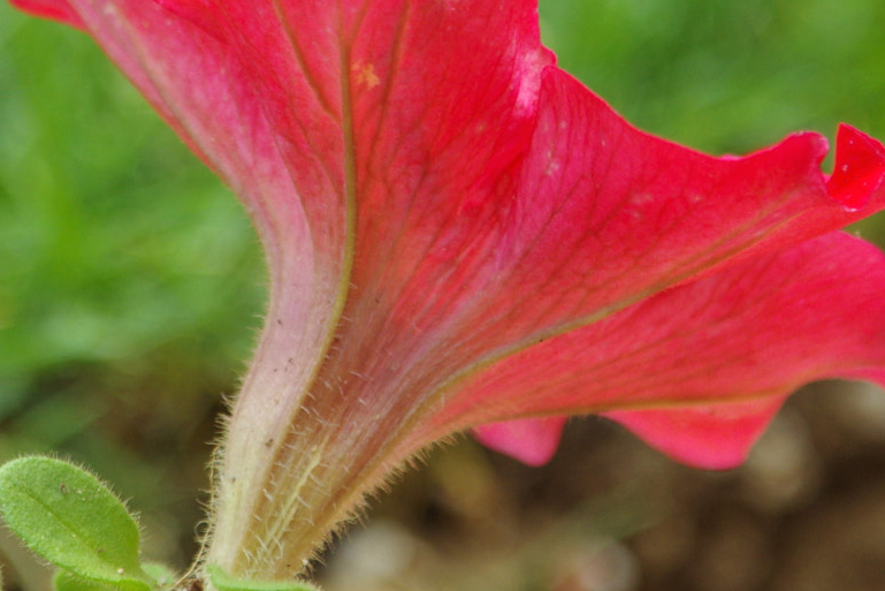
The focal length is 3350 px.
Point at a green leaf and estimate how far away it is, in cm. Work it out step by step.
Location: (69, 518)
Edge pixels: (1, 467), (145, 575)
Size in the image = √((145 - 1)² + (575 - 467)²) = 180 px
Real size ≈ 1.1 cm
Distance = focal length · real size / size in the image = 3350 · 1.1 / 180 = 20.5 cm
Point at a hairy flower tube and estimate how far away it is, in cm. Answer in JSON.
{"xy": [468, 213], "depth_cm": 21.6}
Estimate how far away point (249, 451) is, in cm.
21.9
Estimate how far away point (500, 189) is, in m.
0.215
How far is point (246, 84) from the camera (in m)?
0.216
